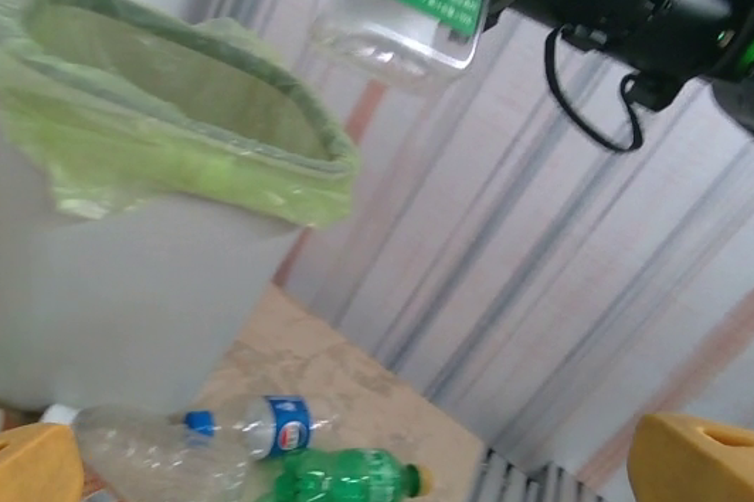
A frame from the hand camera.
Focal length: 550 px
Does a leftward nudge carry the green bag at (x=133, y=105) toward the centre or away from the centre of the image?
[A] away from the centre
[B] toward the centre
Answer:
[A]
If someone looks at this photo as it is, which side, right or left, should they search for the green bag at (x=133, y=105)?
[A] left
[B] right
Answer:
[A]
